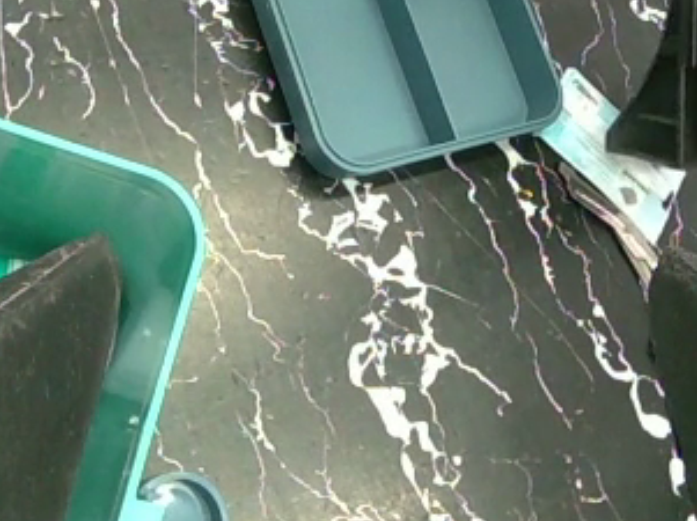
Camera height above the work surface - 40 centimetres
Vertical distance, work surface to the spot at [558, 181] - 0 centimetres
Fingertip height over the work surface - 26 centimetres
